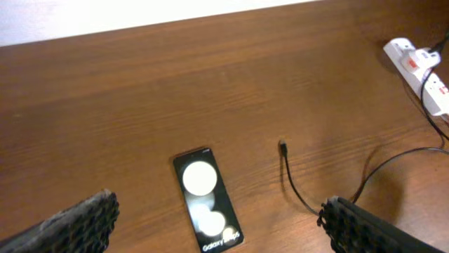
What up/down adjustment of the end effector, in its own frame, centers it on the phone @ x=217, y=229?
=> down: 0.232 meters
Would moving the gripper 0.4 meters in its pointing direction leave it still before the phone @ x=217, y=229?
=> no
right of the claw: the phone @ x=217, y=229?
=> no
